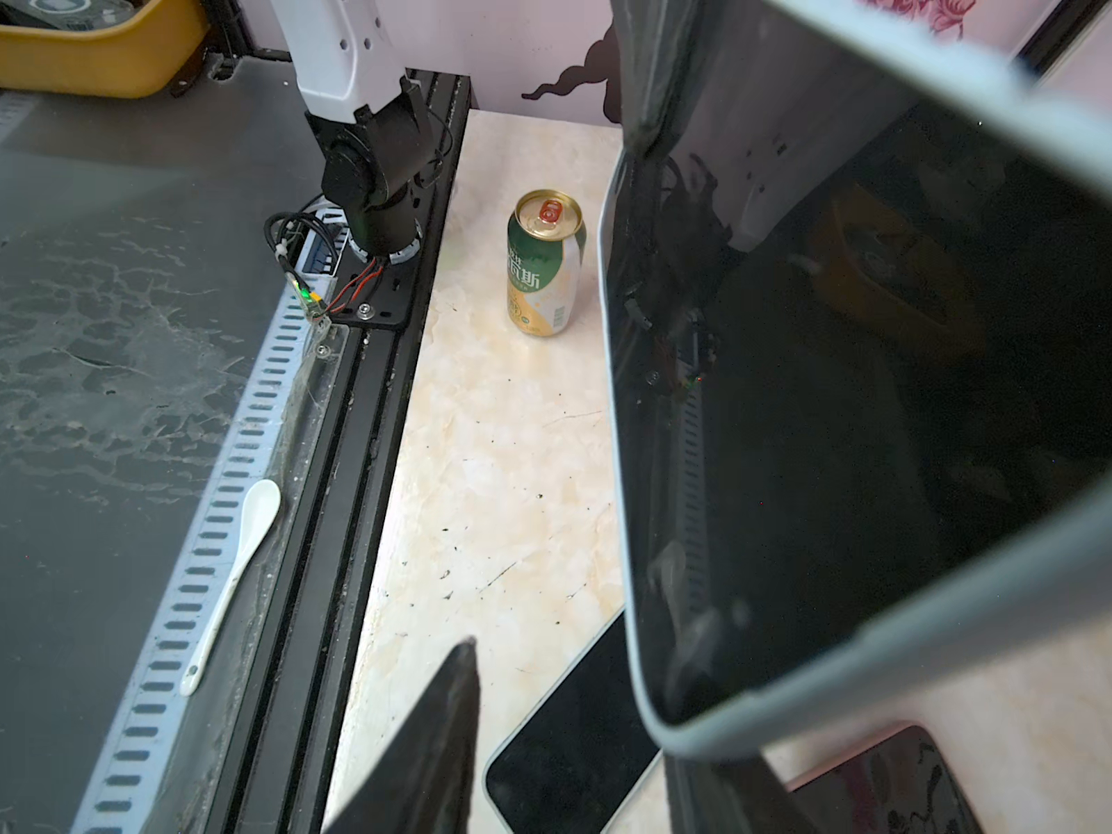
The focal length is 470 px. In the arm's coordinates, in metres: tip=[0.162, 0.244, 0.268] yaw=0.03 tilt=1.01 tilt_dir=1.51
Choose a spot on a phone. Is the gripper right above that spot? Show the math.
Phone: at (564, 774)
Where the gripper would land: (504, 684)
Error right in the picture ≈ 0.040 m
Error up in the picture ≈ -0.046 m
Picture right, in the arm's axes = (cos(yaw), sin(yaw)) = (cos(0.03), sin(0.03)) = (1.000, 0.030)
Picture up, in the arm's axes = (-sin(yaw), cos(yaw)) = (-0.030, 1.000)
Move = error right × picture right + error up × picture up = 0.040 × (1.000, 0.030) + (-0.046) × (-0.030, 1.000) = (0.041, -0.045) m
Goal = tip + move = (0.162, 0.244) + (0.041, -0.045) = (0.203, 0.199) m
Distance to move = √(0.041² + (-0.045)²) = 0.061 m
Lined up (within 0.02 m)? 0.061 ≥ 0.02, so no
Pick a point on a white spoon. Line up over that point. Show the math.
White spoon: at (263, 496)
Where the gripper would land: (504, 684)
Error right in the picture ≈ -0.182 m
Error up in the picture ≈ 0.112 m
Picture right, in the arm's axes = (cos(yaw), sin(yaw)) = (cos(0.03), sin(0.03)) = (1.000, 0.030)
Picture up, in the arm's axes = (-sin(yaw), cos(yaw)) = (-0.030, 1.000)
Move = error right × picture right + error up × picture up = -0.182 × (1.000, 0.030) + 0.112 × (-0.030, 1.000) = (-0.185, 0.107) m
Goal = tip + move = (0.162, 0.244) + (-0.185, 0.107) = (-0.023, 0.351) m
Distance to move = √((-0.185)² + 0.107²) = 0.214 m
Lined up already (within 0.02 m)? 0.214 ≥ 0.02, so no
